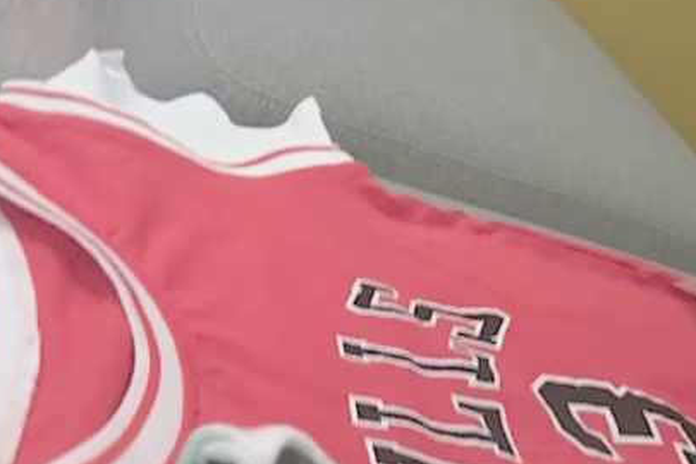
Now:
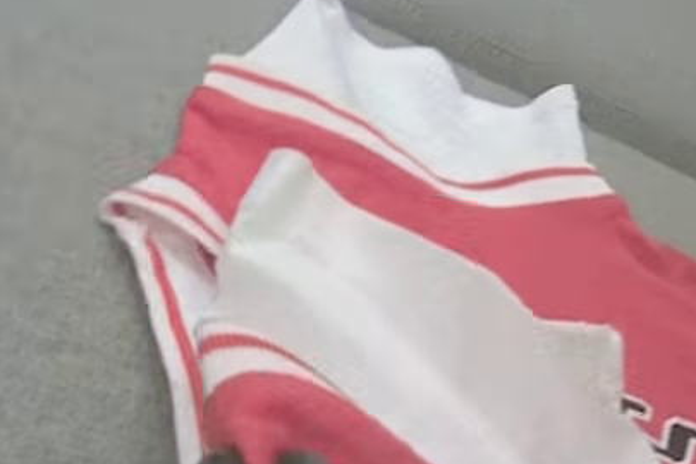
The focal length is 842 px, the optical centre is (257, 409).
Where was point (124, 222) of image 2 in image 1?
moved
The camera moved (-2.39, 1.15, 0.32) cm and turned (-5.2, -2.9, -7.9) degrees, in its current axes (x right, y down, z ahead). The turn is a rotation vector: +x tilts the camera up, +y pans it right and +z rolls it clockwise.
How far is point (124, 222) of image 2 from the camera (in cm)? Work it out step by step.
In image 1: it moved, so can't triangulate
Depth ≈ 21.2 cm
